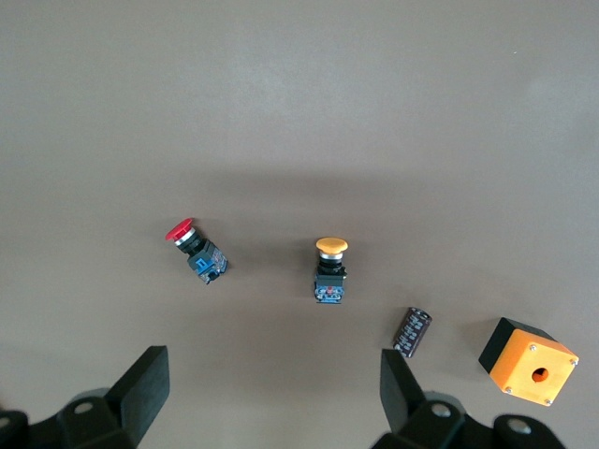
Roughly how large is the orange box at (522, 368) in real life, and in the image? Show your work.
True size ≈ 9.8 cm
Opposite edges: (508, 394), (544, 332)
Size in the image = √((544 − 508)² + (394 − 332)²) = 72 px
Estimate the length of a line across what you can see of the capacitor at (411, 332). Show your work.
True size ≈ 3.4 cm
Opposite edges: (398, 326), (422, 338)
Size in the image = √((422 − 398)² + (338 − 326)²) = 27 px
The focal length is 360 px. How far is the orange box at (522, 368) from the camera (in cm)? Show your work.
Depth = focal length × true size / size in the image = 360 × 9.8 / 72 = 49.0 cm
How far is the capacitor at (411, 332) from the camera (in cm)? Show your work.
Depth = focal length × true size / size in the image = 360 × 3.4 / 27 = 45.3 cm
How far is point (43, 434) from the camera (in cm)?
10.2
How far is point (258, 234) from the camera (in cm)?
46.4
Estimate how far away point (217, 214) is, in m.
0.456
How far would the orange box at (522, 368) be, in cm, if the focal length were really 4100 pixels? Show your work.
Depth = focal length × true size / size in the image = 4100 × 9.8 / 72 = 558.1 cm
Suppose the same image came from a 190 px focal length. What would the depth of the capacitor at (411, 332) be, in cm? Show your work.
Depth = focal length × true size / size in the image = 190 × 3.4 / 27 = 23.9 cm
